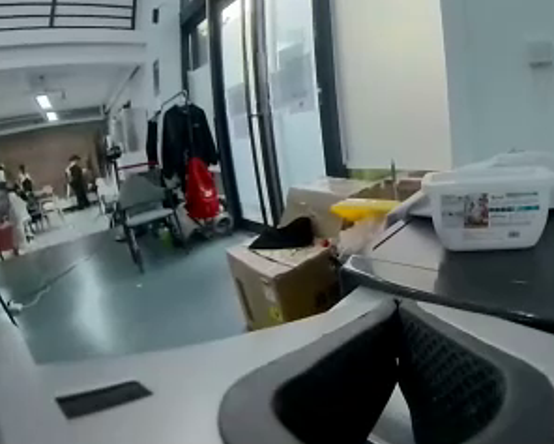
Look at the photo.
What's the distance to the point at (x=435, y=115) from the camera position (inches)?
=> 47.4 inches
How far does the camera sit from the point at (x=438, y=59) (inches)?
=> 42.5 inches
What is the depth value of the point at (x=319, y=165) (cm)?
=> 206.3 centimeters
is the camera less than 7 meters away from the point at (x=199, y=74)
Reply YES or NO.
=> YES
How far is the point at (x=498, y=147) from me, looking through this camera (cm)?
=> 78.5 centimeters
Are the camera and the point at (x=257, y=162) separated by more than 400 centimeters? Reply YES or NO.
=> NO
